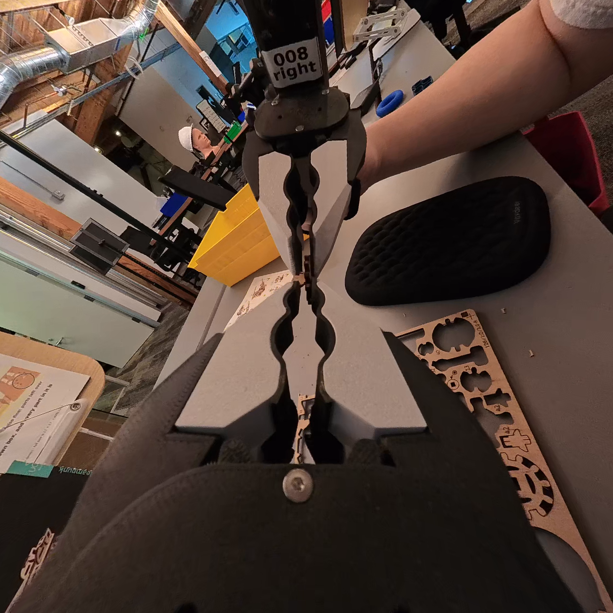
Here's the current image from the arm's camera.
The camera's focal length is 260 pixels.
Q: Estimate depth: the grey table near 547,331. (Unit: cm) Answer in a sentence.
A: The grey table near 547,331 is at a depth of 16.8 cm.
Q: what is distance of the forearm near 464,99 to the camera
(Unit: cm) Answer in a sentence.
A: Looking through the camera, the forearm near 464,99 is about 25.2 cm away.
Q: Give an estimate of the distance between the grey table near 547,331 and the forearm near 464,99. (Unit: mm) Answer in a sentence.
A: In the real scene, the grey table near 547,331 and the forearm near 464,99 are separated by 234 mm, point to point.
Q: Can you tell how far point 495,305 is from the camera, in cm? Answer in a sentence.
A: The estimated depth of point 495,305 from the camera is 19.8 cm.
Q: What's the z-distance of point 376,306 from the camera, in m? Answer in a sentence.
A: In camera coordinates, point 376,306 has a depth of 0.278 m.
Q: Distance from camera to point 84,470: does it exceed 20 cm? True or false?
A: true
